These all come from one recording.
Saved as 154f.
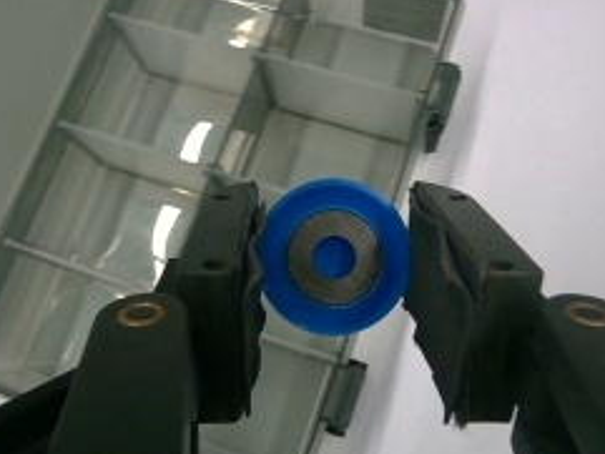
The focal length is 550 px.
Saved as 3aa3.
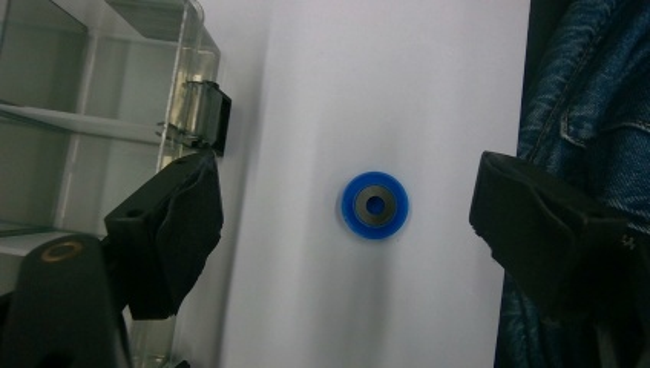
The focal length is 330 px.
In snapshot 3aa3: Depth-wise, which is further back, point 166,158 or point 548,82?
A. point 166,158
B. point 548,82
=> B.
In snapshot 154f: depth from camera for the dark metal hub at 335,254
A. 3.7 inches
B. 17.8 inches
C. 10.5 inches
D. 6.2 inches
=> A.
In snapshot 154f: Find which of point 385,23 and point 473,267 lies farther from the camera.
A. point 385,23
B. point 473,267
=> A.
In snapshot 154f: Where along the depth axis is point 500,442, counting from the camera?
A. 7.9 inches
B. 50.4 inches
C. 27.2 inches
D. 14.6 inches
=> A.
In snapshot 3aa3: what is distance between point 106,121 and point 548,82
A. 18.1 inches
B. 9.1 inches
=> B.
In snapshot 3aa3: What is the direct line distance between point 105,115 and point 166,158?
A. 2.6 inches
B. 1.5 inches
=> A.
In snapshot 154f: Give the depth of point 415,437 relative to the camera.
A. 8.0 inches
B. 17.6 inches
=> A.
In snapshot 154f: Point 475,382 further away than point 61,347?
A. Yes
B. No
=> B.
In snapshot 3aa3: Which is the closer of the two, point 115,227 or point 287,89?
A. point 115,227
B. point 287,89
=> A.
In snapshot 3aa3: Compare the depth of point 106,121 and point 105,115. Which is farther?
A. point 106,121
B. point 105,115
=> B.
